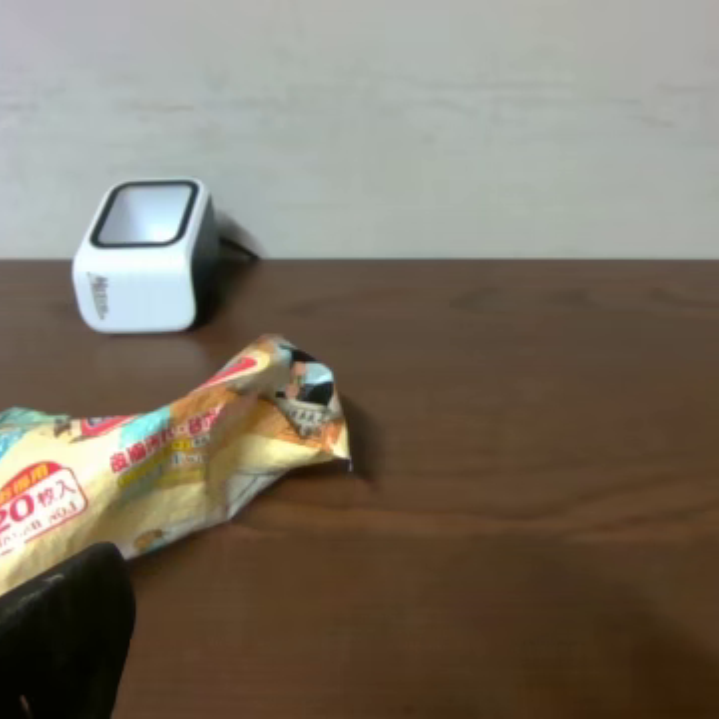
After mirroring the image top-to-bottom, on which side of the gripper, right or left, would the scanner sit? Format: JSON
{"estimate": "left"}
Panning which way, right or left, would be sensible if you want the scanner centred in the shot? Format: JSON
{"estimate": "left"}
